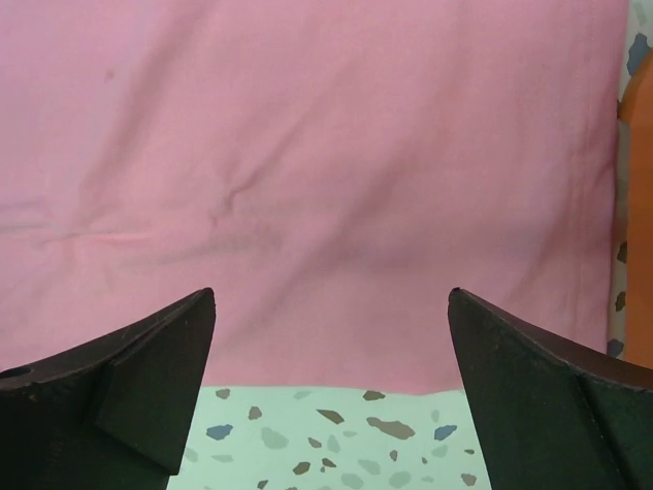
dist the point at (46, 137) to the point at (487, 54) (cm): 24
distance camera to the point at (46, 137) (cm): 23
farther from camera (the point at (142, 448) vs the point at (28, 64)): point at (28, 64)
